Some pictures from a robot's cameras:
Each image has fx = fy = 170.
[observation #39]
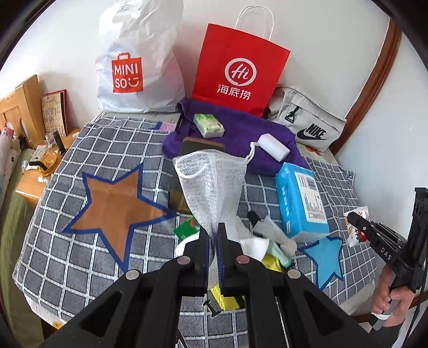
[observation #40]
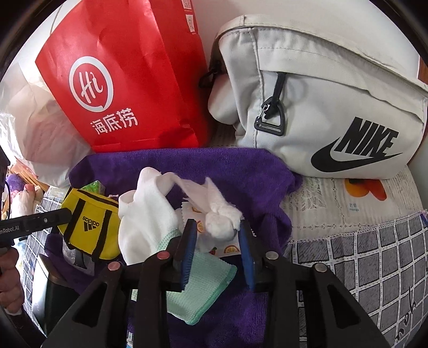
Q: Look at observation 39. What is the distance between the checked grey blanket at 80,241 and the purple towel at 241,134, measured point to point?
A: 0.440 meters
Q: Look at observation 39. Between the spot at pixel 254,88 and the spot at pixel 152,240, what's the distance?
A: 0.446 meters
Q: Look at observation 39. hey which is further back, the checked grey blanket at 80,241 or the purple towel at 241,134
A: The purple towel
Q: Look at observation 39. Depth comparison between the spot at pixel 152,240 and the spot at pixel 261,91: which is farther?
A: The spot at pixel 261,91
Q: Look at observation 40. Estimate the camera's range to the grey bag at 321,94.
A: 0.110 meters
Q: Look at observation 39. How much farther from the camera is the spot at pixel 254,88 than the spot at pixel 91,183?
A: 0.149 meters
